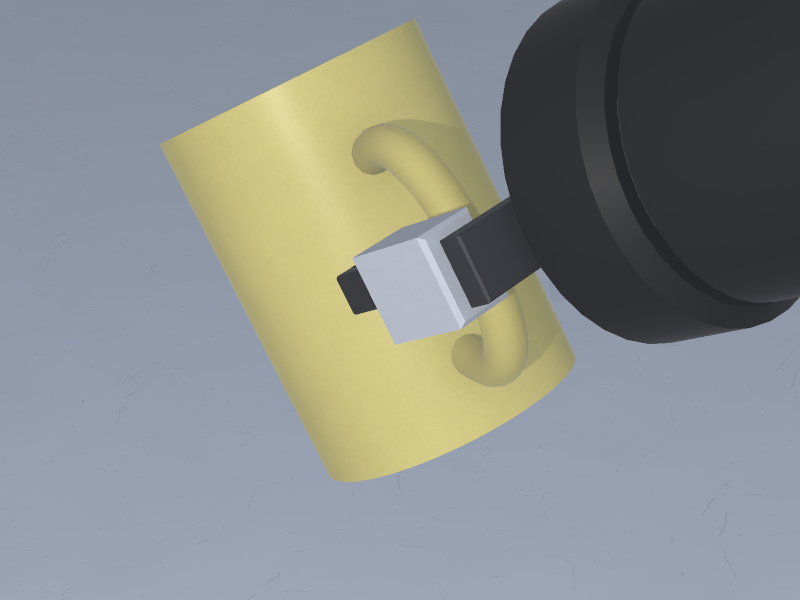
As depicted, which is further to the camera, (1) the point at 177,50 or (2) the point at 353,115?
(1) the point at 177,50

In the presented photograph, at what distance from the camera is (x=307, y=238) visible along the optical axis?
1.178 feet

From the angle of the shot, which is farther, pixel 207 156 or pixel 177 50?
pixel 177 50

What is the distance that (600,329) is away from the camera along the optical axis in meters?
0.98

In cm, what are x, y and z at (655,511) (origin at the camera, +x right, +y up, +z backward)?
(12.9, -10.7, -78.5)

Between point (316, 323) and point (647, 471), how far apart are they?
0.49 metres

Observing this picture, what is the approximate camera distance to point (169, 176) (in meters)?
1.24

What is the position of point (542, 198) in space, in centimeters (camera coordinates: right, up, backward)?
(2.7, 1.9, -29.2)

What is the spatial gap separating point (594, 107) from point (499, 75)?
4.058ft

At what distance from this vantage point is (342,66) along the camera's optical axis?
35.5 cm

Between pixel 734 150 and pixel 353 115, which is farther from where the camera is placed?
pixel 353 115

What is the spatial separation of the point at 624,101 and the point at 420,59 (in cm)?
10.1

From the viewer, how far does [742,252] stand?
0.902 feet

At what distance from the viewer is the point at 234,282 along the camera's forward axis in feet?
1.25

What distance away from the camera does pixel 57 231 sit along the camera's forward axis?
113.0 cm

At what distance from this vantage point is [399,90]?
14.25 inches

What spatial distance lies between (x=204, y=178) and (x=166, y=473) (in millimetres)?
473

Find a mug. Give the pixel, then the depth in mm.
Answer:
(328, 204), 357 mm
